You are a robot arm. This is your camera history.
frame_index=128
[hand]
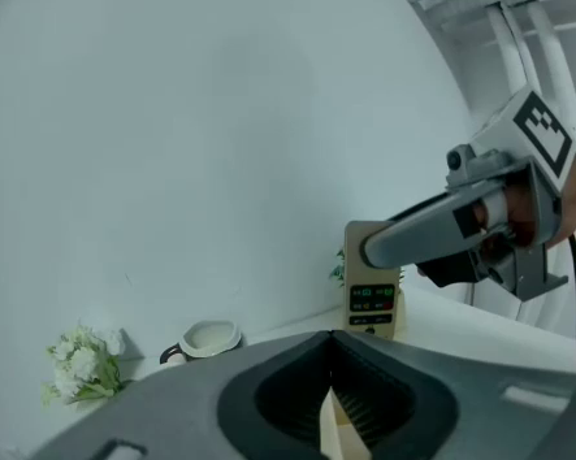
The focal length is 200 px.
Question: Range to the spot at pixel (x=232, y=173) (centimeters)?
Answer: 33.8 cm

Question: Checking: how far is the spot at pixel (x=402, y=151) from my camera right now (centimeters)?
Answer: 48.3 cm

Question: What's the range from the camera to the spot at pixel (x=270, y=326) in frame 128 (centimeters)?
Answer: 39.0 cm

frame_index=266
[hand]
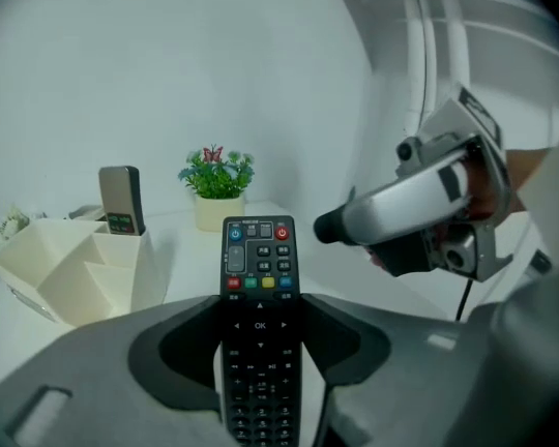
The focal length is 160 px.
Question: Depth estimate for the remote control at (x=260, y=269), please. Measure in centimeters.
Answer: 9.5 cm

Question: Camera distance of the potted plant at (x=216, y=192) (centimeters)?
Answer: 32.8 cm

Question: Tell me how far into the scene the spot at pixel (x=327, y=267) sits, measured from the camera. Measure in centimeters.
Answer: 29.8 cm

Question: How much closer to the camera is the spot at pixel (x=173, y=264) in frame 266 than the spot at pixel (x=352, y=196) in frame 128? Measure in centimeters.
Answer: 20.1 cm

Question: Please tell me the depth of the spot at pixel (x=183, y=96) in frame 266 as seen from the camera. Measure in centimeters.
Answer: 26.8 cm

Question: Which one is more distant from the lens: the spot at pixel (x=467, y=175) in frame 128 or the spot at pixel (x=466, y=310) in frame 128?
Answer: the spot at pixel (x=466, y=310) in frame 128

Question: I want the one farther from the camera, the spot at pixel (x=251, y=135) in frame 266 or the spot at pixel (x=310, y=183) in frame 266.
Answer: the spot at pixel (x=310, y=183) in frame 266

